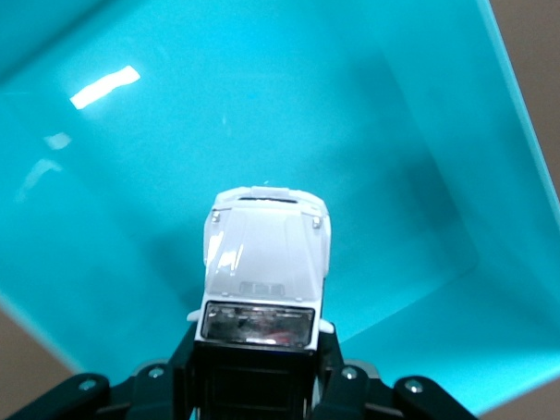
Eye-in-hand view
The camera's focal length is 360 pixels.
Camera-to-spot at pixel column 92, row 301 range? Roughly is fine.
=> 214 mm
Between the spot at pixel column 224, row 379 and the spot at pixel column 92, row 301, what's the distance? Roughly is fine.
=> 127 mm
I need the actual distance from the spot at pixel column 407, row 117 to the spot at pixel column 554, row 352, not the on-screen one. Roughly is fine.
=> 172 mm
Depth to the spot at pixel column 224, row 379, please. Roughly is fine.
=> 126 mm
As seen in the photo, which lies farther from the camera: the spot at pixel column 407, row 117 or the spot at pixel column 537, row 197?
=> The spot at pixel column 407, row 117
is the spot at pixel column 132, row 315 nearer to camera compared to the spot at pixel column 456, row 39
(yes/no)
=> No
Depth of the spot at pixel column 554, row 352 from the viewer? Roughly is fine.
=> 207 mm
